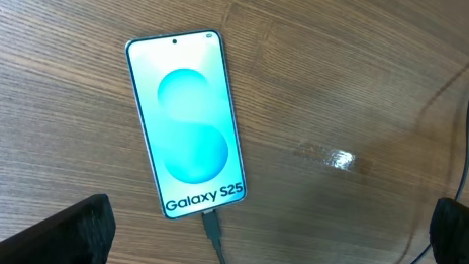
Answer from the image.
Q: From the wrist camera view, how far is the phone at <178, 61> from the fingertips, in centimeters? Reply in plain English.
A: The separation between the fingertips and the phone at <178, 61> measures 18.0 cm.
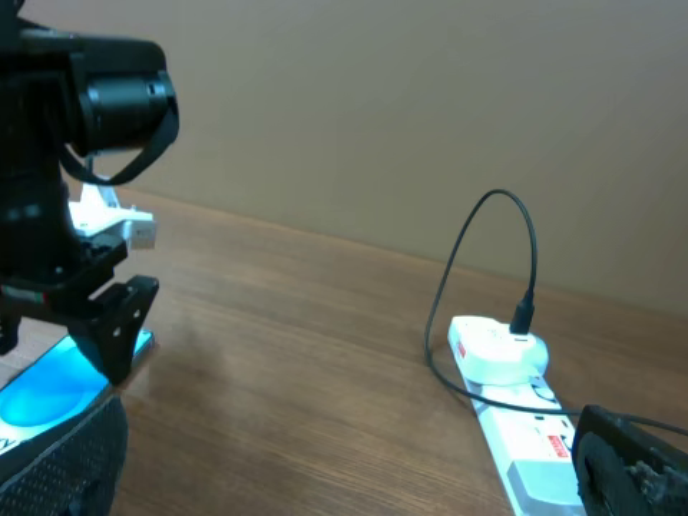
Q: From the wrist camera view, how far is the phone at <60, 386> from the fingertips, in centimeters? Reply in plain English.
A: The separation between the fingertips and the phone at <60, 386> measures 32.5 cm.
